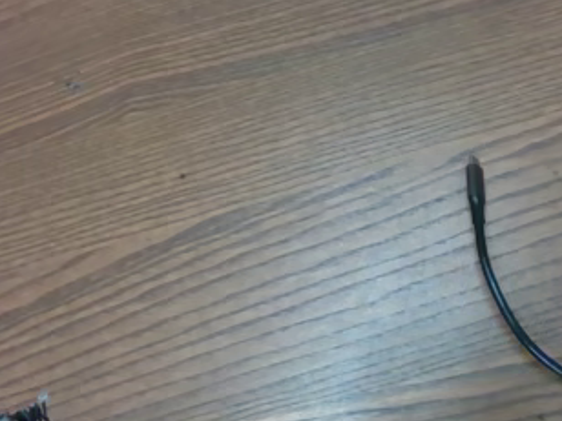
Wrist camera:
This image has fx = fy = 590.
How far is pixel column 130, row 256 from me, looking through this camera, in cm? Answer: 36.9 cm
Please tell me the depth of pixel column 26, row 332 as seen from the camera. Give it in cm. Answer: 37.5 cm
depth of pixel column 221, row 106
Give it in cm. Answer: 37.8 cm
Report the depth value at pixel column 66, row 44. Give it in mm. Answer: 418 mm
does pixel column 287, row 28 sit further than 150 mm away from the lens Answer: yes
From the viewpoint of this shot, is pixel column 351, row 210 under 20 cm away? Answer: no
